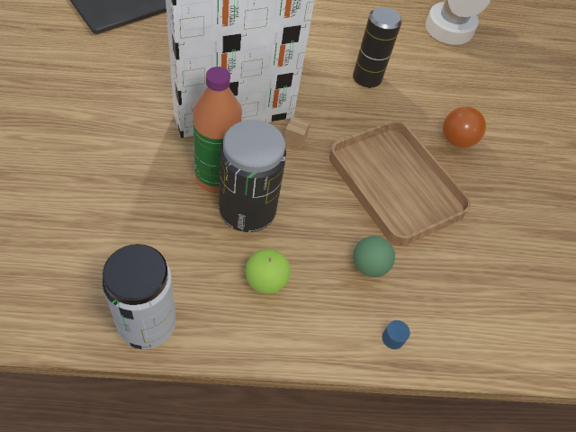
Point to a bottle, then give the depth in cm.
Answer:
(212, 126), 73.2 cm

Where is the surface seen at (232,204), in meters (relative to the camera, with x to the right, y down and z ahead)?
(-0.075, -0.015, 0.766)

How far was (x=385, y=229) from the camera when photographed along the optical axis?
833mm

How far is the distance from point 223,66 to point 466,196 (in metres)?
0.411

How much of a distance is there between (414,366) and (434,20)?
672 mm

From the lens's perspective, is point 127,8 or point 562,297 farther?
point 127,8

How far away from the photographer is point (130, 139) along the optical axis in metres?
0.888

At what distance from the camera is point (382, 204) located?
2.855ft

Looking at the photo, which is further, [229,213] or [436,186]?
[436,186]

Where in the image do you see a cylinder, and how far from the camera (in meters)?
[395, 334], 0.730 meters

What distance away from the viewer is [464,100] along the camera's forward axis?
102.3 cm

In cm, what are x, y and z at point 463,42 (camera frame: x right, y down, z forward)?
(33.4, -33.0, 110.1)

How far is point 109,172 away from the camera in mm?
849

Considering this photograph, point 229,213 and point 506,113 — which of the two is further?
point 506,113

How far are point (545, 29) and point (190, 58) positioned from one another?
0.771 meters

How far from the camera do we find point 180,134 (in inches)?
35.36

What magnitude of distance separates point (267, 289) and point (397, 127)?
384 millimetres

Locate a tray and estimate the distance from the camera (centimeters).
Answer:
[399,183], 89.7 centimeters

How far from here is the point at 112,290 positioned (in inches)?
23.26

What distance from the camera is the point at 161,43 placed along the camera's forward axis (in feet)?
3.341

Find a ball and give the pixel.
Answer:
[373, 256]
